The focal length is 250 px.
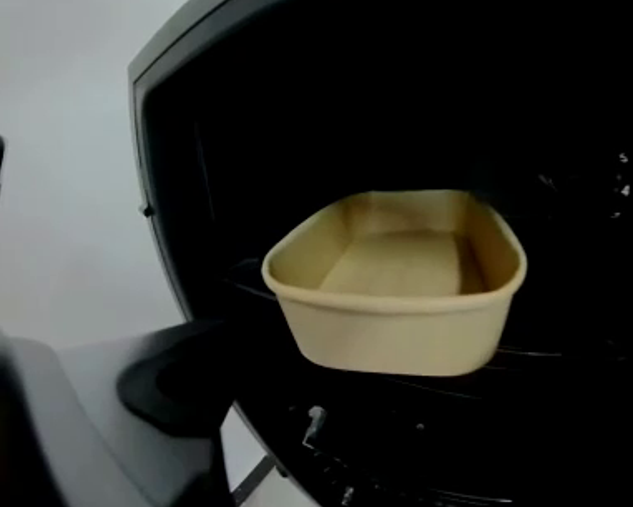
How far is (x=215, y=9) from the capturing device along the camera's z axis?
0.08m

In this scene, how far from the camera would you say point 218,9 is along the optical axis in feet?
0.26

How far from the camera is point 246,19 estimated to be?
0.243 ft

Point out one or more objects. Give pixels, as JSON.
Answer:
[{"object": "tan container", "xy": [396, 276]}]

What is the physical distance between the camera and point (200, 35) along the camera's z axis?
92 millimetres

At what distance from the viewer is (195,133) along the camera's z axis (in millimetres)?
185
